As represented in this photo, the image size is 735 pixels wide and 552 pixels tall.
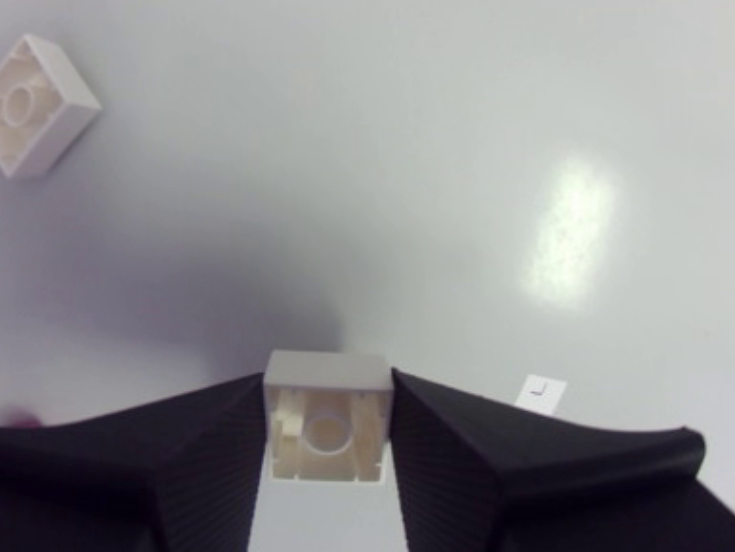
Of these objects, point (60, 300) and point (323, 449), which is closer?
point (323, 449)

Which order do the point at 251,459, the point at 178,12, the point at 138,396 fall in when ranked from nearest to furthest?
the point at 251,459 → the point at 178,12 → the point at 138,396

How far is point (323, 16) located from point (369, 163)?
46 millimetres

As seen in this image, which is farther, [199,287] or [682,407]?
[682,407]

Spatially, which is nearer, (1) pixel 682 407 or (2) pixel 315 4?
(2) pixel 315 4

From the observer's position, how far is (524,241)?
130mm

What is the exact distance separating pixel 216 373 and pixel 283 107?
3.38 inches

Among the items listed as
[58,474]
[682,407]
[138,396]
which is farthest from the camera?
[682,407]

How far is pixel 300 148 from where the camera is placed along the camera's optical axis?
0.389 feet

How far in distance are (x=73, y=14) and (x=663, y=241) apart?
223 millimetres

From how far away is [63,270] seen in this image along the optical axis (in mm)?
121

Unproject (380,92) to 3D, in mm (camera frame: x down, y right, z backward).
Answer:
(-52, 4, -116)

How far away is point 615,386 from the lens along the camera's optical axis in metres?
0.15

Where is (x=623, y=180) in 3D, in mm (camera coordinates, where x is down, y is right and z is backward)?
(-32, 88, -128)

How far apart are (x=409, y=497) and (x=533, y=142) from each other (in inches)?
4.13

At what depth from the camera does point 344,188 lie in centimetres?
12.2

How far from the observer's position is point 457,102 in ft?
0.39

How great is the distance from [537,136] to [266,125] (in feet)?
0.27

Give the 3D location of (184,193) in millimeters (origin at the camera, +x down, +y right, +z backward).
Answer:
(-24, -54, -119)

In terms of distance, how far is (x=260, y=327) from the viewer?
0.429 ft

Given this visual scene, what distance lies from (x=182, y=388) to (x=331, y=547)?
0.305 ft

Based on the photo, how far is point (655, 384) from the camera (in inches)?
5.91

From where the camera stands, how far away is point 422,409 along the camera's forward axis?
0.07 m
